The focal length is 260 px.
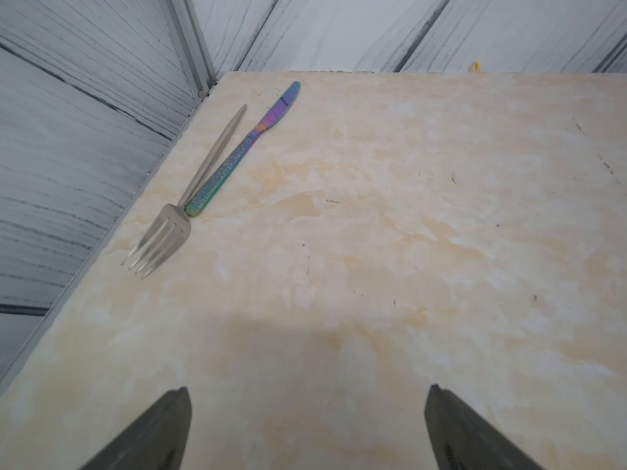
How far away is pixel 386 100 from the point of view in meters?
0.296

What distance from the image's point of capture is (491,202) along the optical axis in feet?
0.700

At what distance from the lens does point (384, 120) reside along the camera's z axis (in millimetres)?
275

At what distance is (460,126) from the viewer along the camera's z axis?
266 mm

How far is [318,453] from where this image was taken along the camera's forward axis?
12.2 cm

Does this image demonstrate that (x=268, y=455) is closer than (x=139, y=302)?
Yes

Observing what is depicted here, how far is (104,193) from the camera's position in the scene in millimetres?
257

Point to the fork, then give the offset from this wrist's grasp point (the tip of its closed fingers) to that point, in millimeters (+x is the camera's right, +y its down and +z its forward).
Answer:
[158,240], offset (-109, -50, 95)

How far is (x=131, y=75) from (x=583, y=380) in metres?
0.441

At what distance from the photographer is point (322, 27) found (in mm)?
322

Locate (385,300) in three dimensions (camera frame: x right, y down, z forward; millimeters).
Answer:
(45, 40, 169)

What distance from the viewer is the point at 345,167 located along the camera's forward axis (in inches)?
9.33

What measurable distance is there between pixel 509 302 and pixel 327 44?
0.325m

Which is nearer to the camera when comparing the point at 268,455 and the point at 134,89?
the point at 268,455

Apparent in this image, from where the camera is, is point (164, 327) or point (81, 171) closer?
point (164, 327)

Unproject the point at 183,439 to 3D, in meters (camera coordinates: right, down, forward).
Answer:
(-0.044, 0.065, 0.084)

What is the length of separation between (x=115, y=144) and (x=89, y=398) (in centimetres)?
23.9

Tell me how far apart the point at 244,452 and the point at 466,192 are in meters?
0.225
